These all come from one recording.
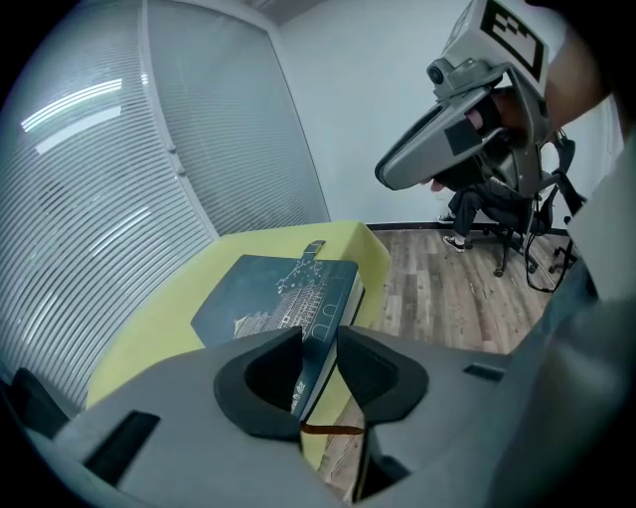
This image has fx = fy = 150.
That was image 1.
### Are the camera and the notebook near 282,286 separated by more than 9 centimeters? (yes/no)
yes

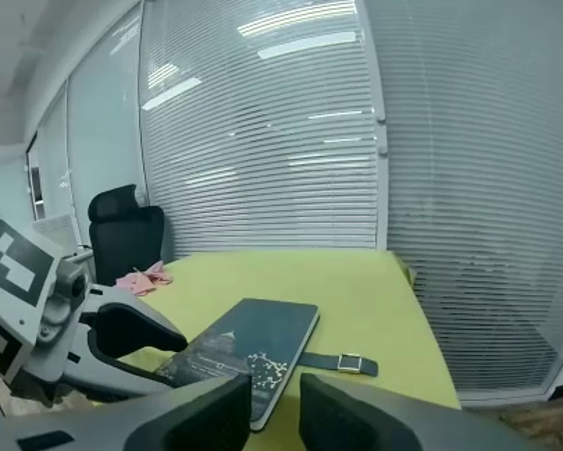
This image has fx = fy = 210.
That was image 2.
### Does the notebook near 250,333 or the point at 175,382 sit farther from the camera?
the notebook near 250,333

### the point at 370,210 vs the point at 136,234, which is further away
the point at 136,234

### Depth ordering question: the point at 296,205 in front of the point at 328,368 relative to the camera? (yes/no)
no

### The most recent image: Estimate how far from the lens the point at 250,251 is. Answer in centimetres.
approx. 80.4 centimeters

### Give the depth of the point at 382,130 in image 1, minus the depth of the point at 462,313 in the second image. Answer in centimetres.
36.1 centimeters

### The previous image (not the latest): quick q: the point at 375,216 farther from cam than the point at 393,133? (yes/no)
yes

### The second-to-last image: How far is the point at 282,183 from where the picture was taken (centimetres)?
approx. 93.3 centimeters

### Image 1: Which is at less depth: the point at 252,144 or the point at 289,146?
the point at 252,144

